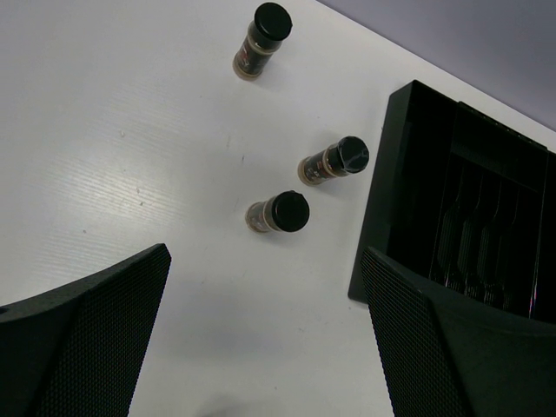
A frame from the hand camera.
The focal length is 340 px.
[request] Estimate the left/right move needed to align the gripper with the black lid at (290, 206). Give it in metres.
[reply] 0.018 m right
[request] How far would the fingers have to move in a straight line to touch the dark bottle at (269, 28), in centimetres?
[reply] 27.7 cm
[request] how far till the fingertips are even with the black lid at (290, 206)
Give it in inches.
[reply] 5.3 in
